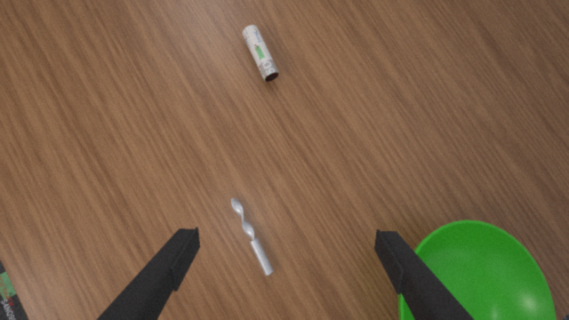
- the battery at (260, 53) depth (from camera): 323 millimetres
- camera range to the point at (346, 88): 357 millimetres
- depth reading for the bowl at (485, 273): 322 millimetres
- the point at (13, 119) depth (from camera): 279 millimetres
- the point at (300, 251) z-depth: 300 millimetres
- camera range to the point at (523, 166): 380 millimetres
